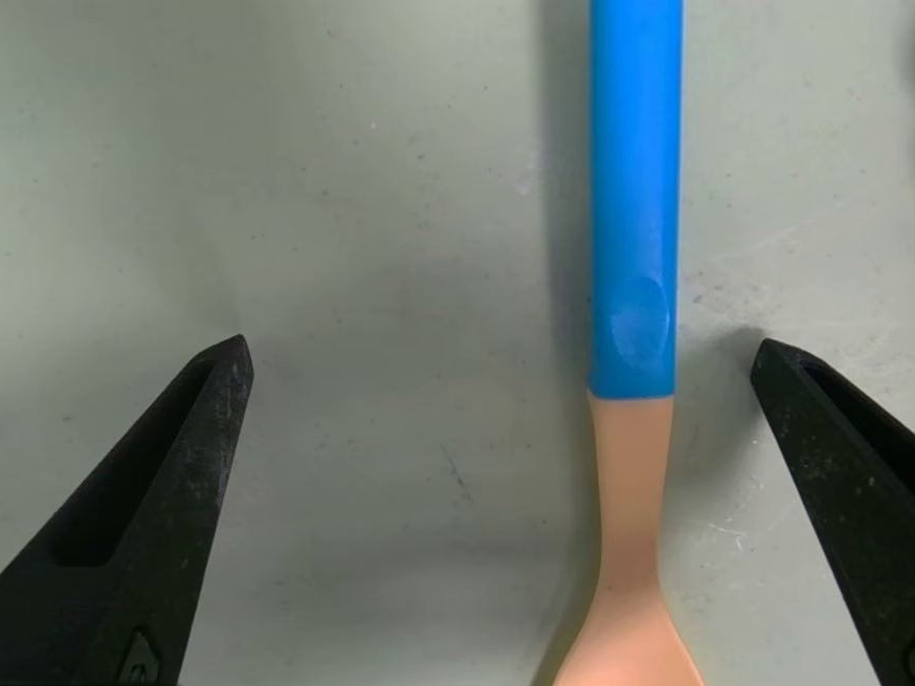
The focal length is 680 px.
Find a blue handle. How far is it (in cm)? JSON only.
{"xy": [645, 354], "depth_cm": 11.3}
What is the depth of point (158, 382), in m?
0.13
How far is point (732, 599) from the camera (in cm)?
13.4
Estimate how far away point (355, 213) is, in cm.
12.7
